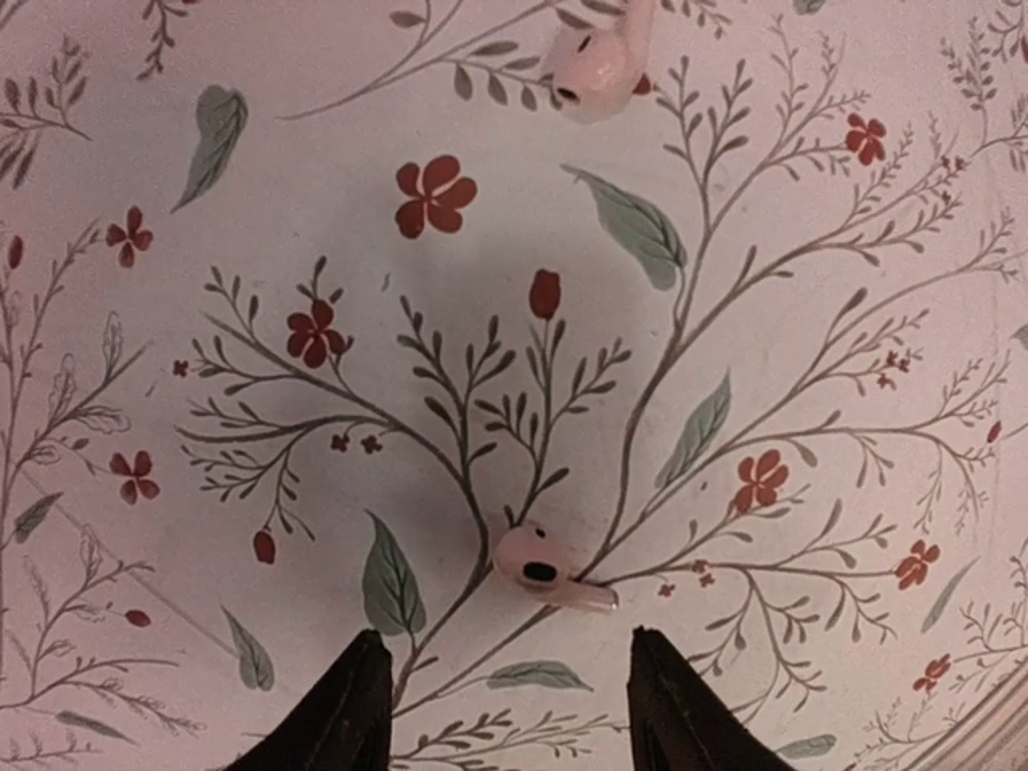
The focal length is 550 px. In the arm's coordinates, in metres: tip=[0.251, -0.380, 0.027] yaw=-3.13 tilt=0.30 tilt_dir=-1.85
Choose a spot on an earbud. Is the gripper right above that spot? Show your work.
Earbud: pixel (530, 561)
Spot straight below the gripper: (502, 592)
Offset right in the picture ≈ 0.006 m
Offset up in the picture ≈ 0.008 m
Picture right, in the arm's axes = (cos(yaw), sin(yaw)) = (cos(-3.13), sin(-3.13)) = (-1.000, -0.012)
Picture up, in the arm's axes = (-sin(yaw), cos(yaw)) = (0.012, -1.000)
Move = offset right × picture right + offset up × picture up = 0.006 × (-1.000, -0.012) + 0.008 × (0.012, -1.000) = (-0.006, -0.008) m
New position = tip + move = (0.251, -0.380) + (-0.006, -0.008) = (0.245, -0.388) m
Distance to move = √((-0.006)² + (-0.008)²) = 0.010 m
Lined up (within 0.02 m)? 0.010 < 0.02, so yes
